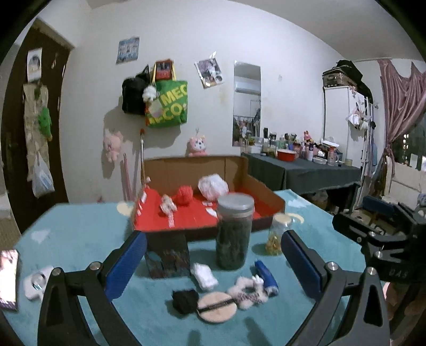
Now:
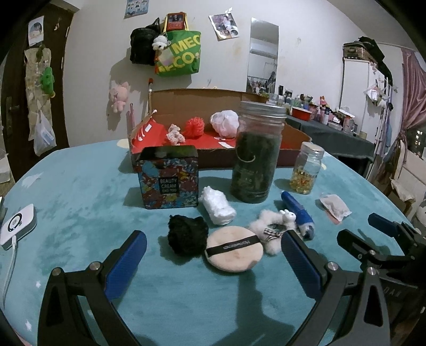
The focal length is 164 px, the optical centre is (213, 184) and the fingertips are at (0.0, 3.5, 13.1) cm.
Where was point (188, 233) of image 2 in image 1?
[185, 302]
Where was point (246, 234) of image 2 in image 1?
[225, 297]
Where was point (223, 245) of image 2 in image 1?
[209, 306]
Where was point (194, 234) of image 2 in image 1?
[189, 301]
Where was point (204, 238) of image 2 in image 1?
[196, 302]
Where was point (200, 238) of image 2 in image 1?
[193, 303]
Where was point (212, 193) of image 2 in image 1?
[200, 268]
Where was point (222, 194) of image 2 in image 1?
[208, 268]
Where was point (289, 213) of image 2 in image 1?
[258, 278]
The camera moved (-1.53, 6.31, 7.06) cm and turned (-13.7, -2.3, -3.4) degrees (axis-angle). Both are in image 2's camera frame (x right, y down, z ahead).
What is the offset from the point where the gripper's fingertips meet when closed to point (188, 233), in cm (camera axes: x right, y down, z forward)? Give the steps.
Match in image 1: (185, 302)
Lens distortion: too large to triangulate
Estimated depth ≈ 12.4 cm
Right of the camera = (x - centre x) * depth / focal length = (188 - 213) * 12.4 / 164 = -1.9 cm
Down from the camera = (y - centre y) * depth / focal length = (233 - 184) * 12.4 / 164 = 3.7 cm
From the fingertips = (right, down, depth) - fingertips = (-1.9, 3.7, 12.4) - (0.0, 3.5, 13.1) = (-1.9, 0.2, -0.7) cm
Between the fingers? yes
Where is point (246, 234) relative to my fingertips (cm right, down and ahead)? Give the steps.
Match in image 1: (225, 297)
Lens distortion: large, but it mostly cancels out here
With the camera's turn undone = (225, 297) rotated by (13.7, 2.3, 3.4) degrees = (225, 247)
Shift in x = 225 - 246 = -21 px
Pixels from centre = 225 - 213 = 12 px
Depth = (focal length * move right - pixels from centre * move ahead) / shift = (164 * (-1.53) - 12 * 7.06) / (-21) = (-250.92 - 84.72) / (-21) = -335.64 / (-21) = 16.0 cm
Right of the camera ≈ 3.4 cm
Down from the camera ≈ 5.1 cm
From the fingertips = (right, down, depth) - fingertips = (3.4, 5.1, 16.0) - (0.0, 3.5, 13.1) = (3.4, 1.6, 2.9) cm
Between the fingers? no
